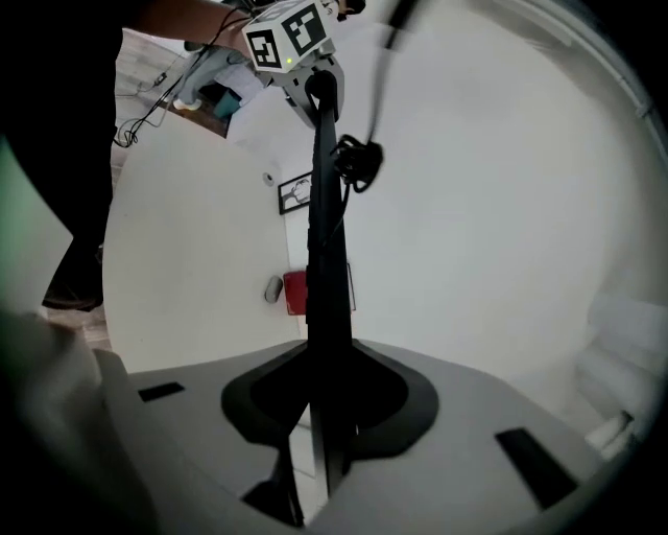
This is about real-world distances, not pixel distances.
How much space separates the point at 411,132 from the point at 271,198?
621mm

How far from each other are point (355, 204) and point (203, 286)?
21.34 inches

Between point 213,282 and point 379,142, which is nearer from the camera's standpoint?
point 213,282

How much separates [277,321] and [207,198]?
47.4 centimetres

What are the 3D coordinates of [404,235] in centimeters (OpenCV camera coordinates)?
(22.7, -9.3, 47.9)

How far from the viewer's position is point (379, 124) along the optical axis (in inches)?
19.75

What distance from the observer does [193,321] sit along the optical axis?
11.71 inches

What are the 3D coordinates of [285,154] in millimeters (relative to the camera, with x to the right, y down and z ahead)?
(-251, -571, 701)

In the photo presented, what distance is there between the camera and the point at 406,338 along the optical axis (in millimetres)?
473

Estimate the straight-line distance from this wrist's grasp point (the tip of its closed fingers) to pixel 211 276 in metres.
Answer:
0.415

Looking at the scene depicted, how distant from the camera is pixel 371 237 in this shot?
52.6 cm

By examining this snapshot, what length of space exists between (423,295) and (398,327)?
0.136 meters

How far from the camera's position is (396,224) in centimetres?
49.0

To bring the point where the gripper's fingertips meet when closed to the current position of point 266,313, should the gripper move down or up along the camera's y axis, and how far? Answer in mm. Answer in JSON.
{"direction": "down", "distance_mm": 121}

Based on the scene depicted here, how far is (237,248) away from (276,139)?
0.729 metres

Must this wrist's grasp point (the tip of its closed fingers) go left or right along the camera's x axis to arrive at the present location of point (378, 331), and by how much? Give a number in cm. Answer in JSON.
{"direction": "right", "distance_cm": 16.1}

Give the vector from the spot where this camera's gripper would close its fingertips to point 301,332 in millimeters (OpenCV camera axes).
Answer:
(-135, 242, 536)

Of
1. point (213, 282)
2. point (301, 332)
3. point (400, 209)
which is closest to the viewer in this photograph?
point (213, 282)

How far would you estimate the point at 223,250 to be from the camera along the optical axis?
410mm

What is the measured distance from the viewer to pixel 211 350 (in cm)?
31.8

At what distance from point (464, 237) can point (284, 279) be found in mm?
653

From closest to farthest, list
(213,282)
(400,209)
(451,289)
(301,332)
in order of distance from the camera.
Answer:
(213,282), (451,289), (400,209), (301,332)

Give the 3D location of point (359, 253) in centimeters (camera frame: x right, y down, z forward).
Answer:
(8.9, -3.9, 54.3)

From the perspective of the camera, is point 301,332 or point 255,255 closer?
point 255,255

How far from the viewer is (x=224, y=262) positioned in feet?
1.336

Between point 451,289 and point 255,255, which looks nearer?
point 451,289

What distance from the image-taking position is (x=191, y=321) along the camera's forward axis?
0.293 metres
